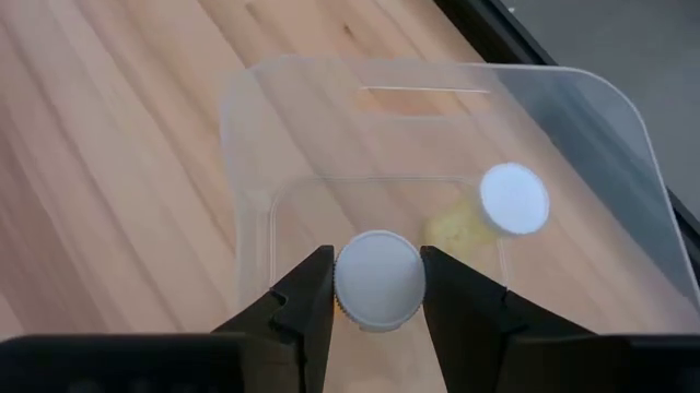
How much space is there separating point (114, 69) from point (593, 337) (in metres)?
0.229

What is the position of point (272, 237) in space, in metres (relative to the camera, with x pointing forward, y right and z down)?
(0.173, -0.037, 0.019)

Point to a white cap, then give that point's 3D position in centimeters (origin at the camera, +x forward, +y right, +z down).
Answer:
(380, 280), at (9.8, 0.9, 2.3)

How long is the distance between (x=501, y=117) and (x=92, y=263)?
228 mm

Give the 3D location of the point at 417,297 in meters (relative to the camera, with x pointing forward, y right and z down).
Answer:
(0.096, 0.018, 0.027)

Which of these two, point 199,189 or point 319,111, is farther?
point 319,111

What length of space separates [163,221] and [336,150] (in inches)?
3.63

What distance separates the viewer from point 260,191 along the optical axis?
0.179m

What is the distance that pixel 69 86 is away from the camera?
0.181 metres

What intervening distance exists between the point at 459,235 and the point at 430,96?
0.086 metres

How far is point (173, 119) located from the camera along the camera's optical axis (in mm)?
184

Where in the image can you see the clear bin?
[438, 131]

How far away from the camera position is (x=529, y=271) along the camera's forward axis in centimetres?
18.6

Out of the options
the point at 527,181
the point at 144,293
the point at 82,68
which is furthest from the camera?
the point at 82,68

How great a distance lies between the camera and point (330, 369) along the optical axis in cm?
15.9

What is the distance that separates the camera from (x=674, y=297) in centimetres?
19.2

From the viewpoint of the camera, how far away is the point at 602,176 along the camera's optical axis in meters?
0.208

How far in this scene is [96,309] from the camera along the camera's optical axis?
153mm

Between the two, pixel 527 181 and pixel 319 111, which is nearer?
pixel 527 181
